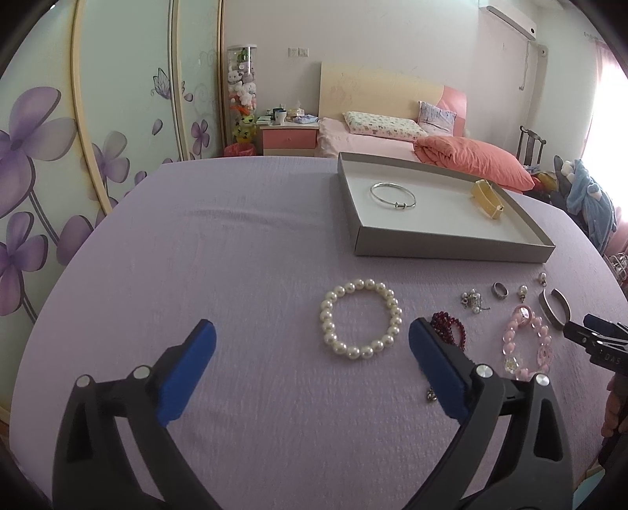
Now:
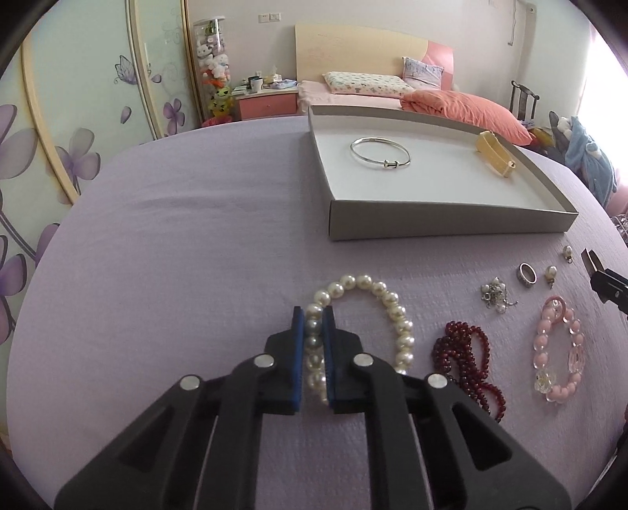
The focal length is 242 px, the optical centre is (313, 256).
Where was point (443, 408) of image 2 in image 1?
on the gripper
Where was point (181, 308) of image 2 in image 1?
[244, 289]
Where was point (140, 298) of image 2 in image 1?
[207, 280]
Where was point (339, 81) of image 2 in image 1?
[358, 122]
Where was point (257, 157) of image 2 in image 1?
[297, 190]
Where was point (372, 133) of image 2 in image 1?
[387, 179]
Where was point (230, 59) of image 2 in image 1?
[258, 88]
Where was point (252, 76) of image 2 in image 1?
[277, 107]
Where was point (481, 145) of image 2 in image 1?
[475, 192]
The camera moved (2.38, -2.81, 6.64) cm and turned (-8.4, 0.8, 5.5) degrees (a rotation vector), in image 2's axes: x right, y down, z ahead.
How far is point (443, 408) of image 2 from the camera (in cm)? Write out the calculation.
Match in image 1: it moves with the camera, so can't triangulate
Estimated depth ≈ 5.2 cm
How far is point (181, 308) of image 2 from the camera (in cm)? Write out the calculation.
Match in image 1: (244, 289)
Lens distortion: too large to triangulate
Estimated depth ≈ 13.3 cm
